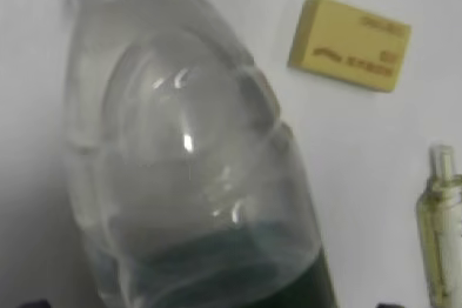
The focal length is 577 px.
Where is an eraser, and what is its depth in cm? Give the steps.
Location: (349, 44)
Edge pixels: (296, 29), (403, 58)
Apparent size = sqrt((403 - 296)^2 + (58 - 29)^2) = 111 px
Real size: about 3.2 cm
Distance = focal length * real size / apparent size = 577 * 3.2 / 111 = 16.6 cm
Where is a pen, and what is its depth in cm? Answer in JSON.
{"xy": [447, 248], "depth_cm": 19.1}
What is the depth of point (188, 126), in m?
0.120
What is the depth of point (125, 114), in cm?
12.1
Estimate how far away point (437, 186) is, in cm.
18.9
